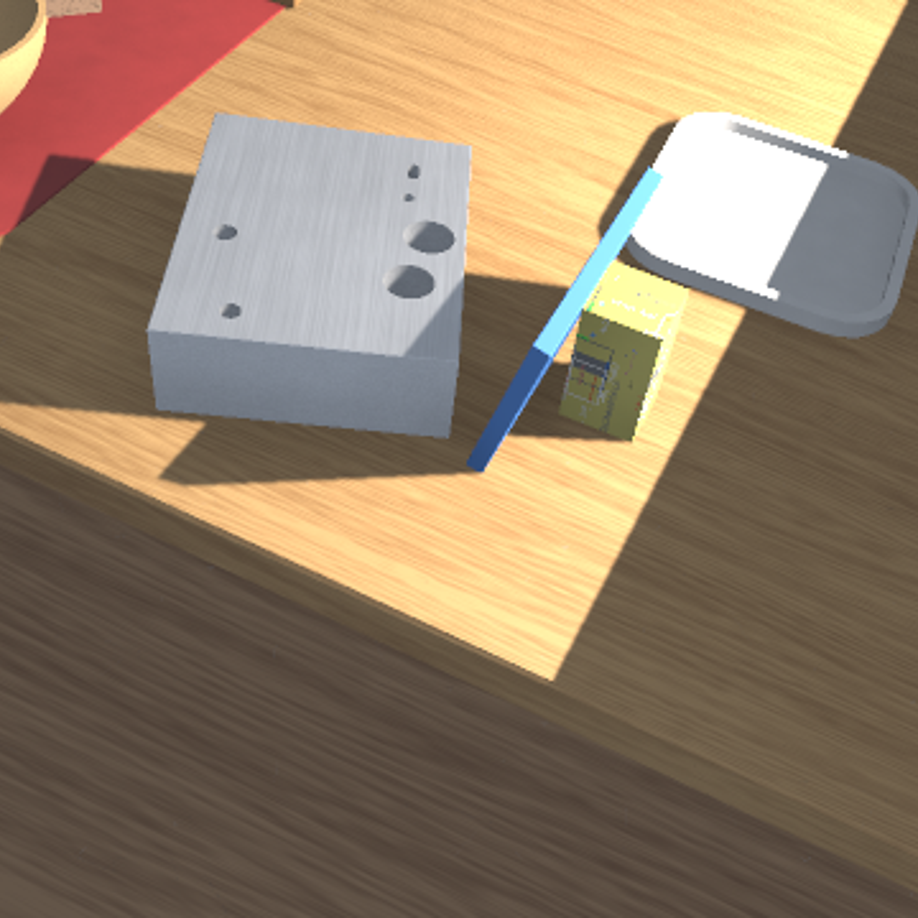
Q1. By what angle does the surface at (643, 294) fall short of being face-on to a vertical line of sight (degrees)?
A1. 0

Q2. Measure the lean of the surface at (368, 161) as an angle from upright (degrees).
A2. 90

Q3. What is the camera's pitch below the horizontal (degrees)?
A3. 48

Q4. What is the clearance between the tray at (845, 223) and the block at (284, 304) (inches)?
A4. 4

